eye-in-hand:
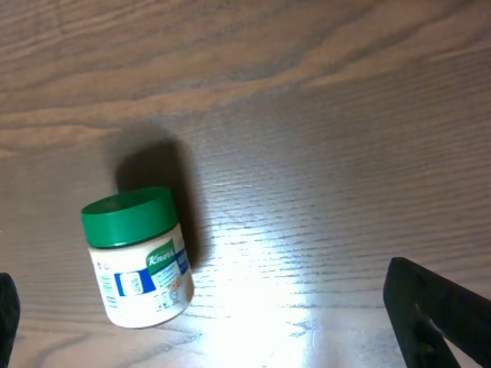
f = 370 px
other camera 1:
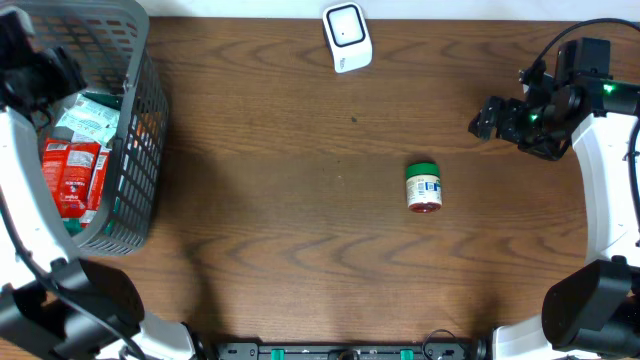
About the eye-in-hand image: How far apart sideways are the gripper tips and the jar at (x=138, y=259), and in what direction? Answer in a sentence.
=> The off-center distance of the jar at (x=138, y=259) from the gripper centerline is 3.4 centimeters left.
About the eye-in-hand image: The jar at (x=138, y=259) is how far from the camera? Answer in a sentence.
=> Looking through the camera, the jar at (x=138, y=259) is about 23.0 centimeters away.
